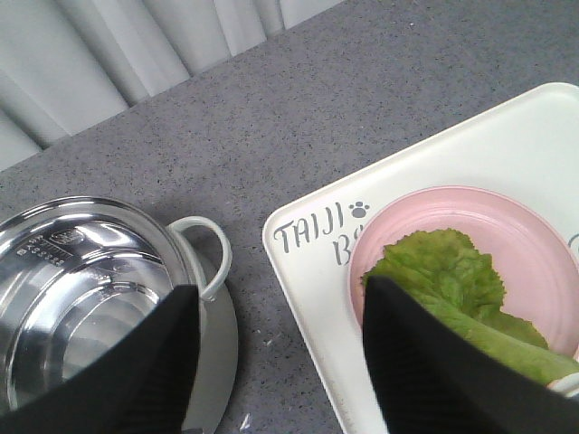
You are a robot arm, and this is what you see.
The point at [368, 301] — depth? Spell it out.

eleven centimetres

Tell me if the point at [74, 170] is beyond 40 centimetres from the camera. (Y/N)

Y

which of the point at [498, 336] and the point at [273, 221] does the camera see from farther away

the point at [273, 221]

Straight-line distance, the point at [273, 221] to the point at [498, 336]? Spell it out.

twenty-four centimetres

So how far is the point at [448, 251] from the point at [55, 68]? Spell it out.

forty-eight centimetres

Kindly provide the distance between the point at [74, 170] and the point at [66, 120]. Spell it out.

seven centimetres

